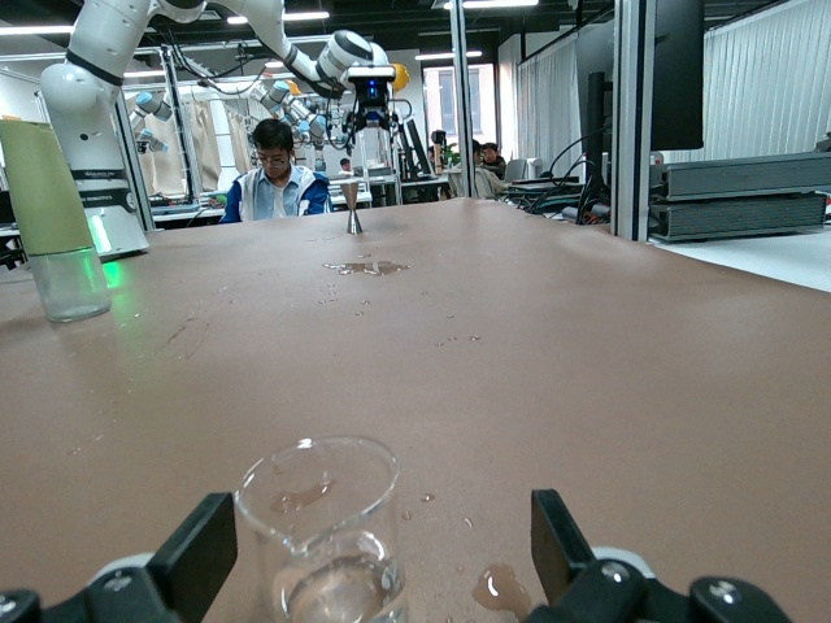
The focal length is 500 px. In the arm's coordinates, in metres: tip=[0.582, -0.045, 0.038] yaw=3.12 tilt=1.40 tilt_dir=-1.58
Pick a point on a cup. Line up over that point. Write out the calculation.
Cup: at (316, 500)
Where the gripper would land: (397, 604)
Gap right in the picture ≈ -0.040 m
Gap up in the picture ≈ 0.061 m
Picture right, in the arm's axes = (cos(yaw), sin(yaw)) = (cos(3.12), sin(3.12)) = (-1.000, 0.022)
Picture up, in the arm's axes = (-sin(yaw), cos(yaw)) = (-0.022, -1.000)
Move = gap right · picture right + gap up · picture up = -0.040 · (-1.000, 0.022) + 0.061 · (-0.022, -1.000) = (0.039, -0.062) m
New position = tip + move = (0.582, -0.045) + (0.039, -0.062) = (0.621, -0.107) m
Length of the move = √(0.039² + (-0.062)²) = 0.073 m
Lined up before moving (within 0.02 m)? 0.073 ≥ 0.02, so no
